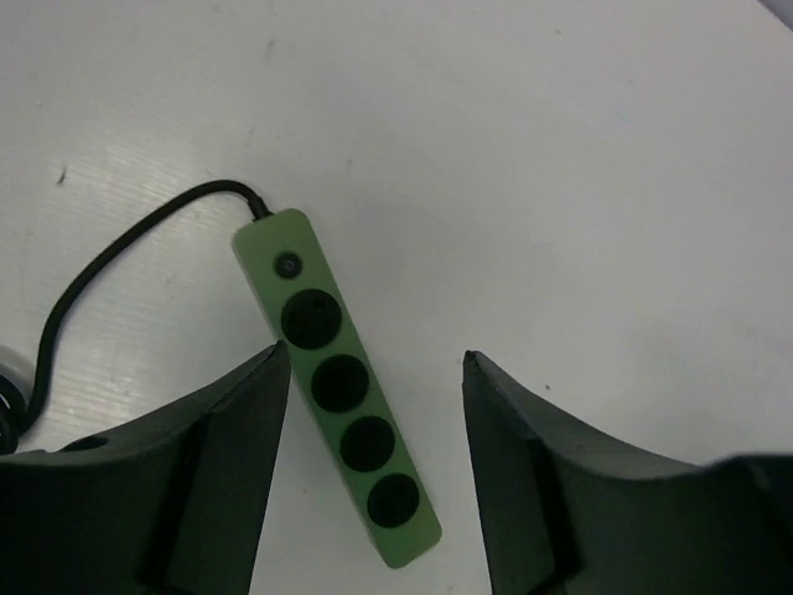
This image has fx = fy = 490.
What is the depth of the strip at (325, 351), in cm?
32.7
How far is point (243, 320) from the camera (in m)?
0.311
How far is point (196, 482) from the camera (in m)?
0.081
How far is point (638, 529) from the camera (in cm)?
4.9
